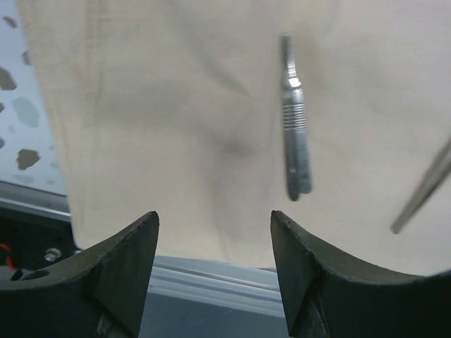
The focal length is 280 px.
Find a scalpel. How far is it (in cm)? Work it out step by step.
Location: (296, 134)
Edges: (286, 34), (300, 193)
Size in pixels = sqrt((300 - 286)**2 + (193 - 34)**2) = 160 px
Actual size ~ 12.6 cm
Depth = focal length * actual size / size in pixels = 280 * 12.6 / 160 = 22.1 cm
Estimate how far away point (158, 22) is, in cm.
17.5
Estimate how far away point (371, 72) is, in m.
0.19
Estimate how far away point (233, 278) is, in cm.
29.8
